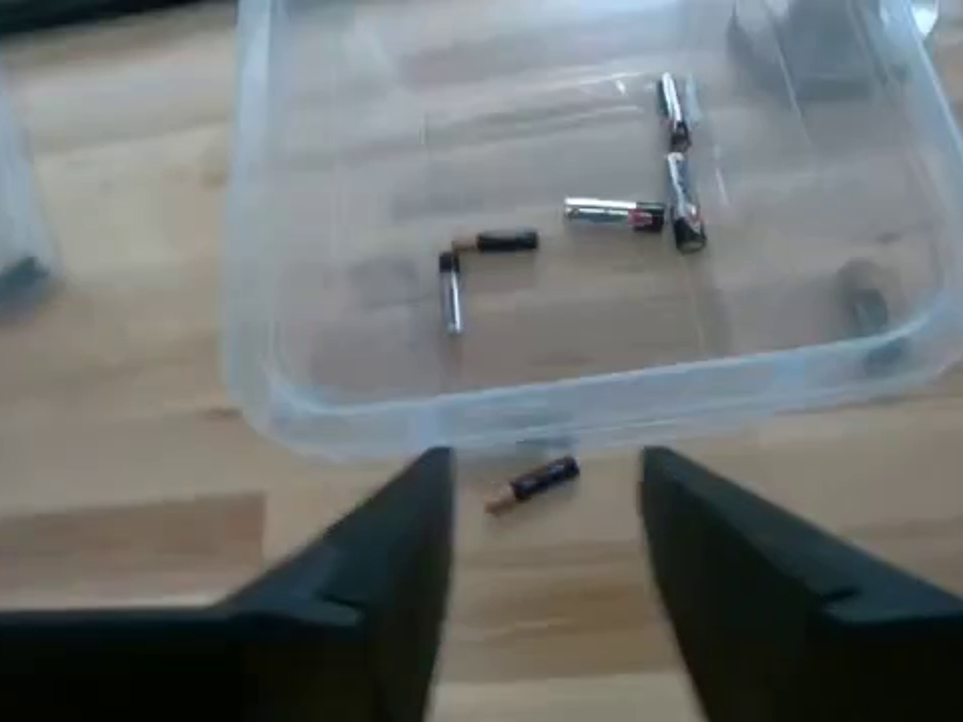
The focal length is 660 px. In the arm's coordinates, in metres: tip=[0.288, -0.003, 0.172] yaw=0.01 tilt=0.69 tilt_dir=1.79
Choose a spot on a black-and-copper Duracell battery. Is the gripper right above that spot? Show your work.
Black-and-copper Duracell battery: pixel (548, 478)
Where the gripper would land: (592, 538)
Error right in the picture ≈ -0.018 m
Error up in the picture ≈ 0.027 m
Picture right, in the arm's axes = (cos(yaw), sin(yaw)) = (cos(0.01), sin(0.01)) = (1.000, 0.010)
Picture up, in the arm's axes = (-sin(yaw), cos(yaw)) = (-0.010, 1.000)
Move = error right × picture right + error up × picture up = -0.018 × (1.000, 0.010) + 0.027 × (-0.010, 1.000) = (-0.018, 0.027) m
New position = tip + move = (0.288, -0.003) + (-0.018, 0.027) = (0.270, 0.024) m
Length of the move = √((-0.018)² + 0.027²) = 0.032 m
Lined up (within 0.02 m)? 0.032 ≥ 0.02, so no
